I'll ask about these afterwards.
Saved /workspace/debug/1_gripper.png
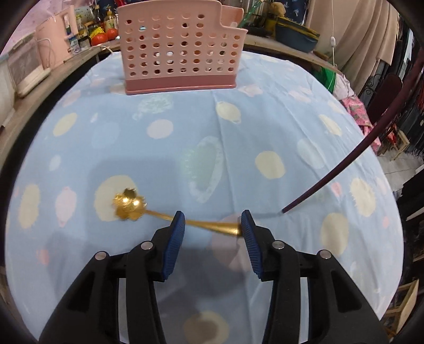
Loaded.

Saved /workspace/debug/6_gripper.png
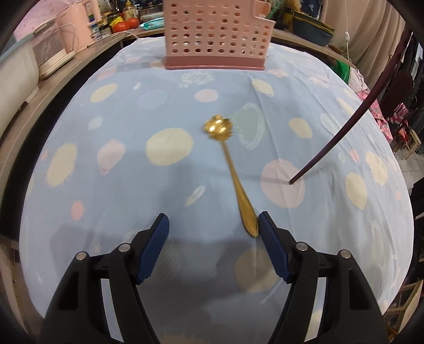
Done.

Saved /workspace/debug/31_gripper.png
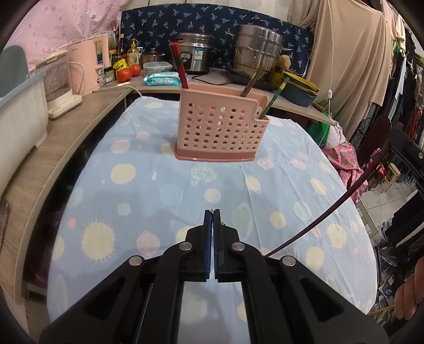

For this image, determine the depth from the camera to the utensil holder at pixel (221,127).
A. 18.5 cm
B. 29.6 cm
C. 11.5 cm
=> B. 29.6 cm
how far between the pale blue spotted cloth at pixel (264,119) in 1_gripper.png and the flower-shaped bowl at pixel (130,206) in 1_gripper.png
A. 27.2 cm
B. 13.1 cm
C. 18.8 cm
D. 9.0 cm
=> C. 18.8 cm
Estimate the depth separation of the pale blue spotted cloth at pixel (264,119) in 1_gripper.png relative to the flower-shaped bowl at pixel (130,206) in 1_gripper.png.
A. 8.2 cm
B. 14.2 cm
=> A. 8.2 cm
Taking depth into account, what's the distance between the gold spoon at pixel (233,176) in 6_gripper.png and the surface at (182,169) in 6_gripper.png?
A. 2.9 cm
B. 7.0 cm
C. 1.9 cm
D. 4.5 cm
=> D. 4.5 cm
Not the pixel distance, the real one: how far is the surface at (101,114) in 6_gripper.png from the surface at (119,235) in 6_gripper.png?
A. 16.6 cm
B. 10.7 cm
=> A. 16.6 cm
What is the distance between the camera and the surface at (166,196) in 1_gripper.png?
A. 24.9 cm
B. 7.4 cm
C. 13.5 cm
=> C. 13.5 cm
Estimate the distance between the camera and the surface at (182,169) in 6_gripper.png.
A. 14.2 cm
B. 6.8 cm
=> A. 14.2 cm
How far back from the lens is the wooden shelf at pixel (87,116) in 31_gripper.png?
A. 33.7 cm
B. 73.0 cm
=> A. 33.7 cm
